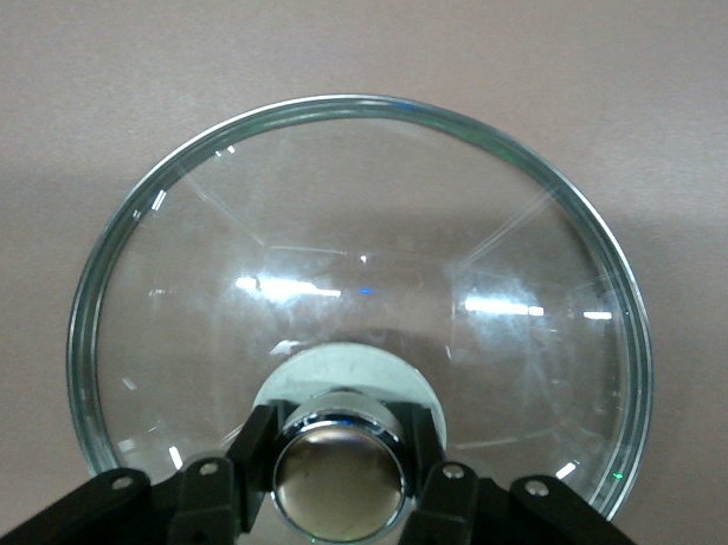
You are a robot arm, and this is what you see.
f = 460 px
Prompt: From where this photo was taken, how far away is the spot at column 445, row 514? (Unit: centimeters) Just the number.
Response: 9.3

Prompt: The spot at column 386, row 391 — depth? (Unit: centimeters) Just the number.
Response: 15.2

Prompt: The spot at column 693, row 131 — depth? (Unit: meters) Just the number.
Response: 0.175

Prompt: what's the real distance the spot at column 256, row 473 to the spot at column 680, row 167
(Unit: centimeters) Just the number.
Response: 19.0

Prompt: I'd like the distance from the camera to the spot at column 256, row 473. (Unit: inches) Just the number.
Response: 5.2

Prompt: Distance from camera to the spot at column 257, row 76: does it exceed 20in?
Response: No.

